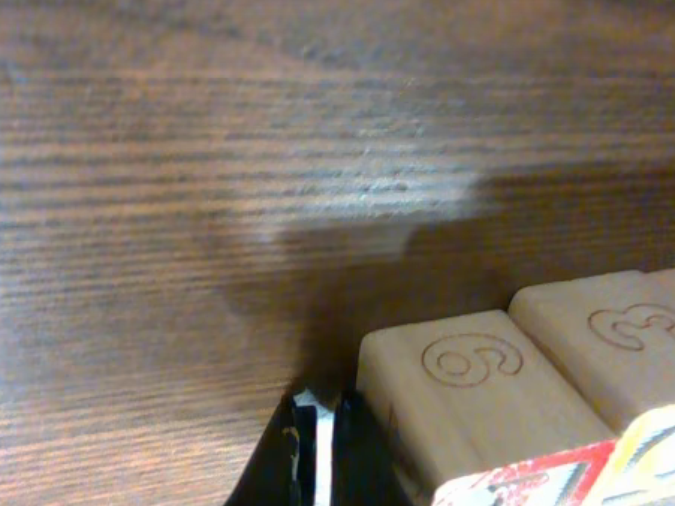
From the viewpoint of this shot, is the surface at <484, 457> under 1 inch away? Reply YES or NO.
NO
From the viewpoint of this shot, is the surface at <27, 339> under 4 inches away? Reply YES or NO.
YES
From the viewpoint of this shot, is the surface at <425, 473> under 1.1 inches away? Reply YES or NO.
NO
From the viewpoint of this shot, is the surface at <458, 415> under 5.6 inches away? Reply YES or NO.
YES
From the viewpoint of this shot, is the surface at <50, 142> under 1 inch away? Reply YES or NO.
NO
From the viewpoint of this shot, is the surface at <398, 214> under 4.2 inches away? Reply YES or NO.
YES
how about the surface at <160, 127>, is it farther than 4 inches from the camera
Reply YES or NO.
NO
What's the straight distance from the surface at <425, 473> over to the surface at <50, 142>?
2.6 inches
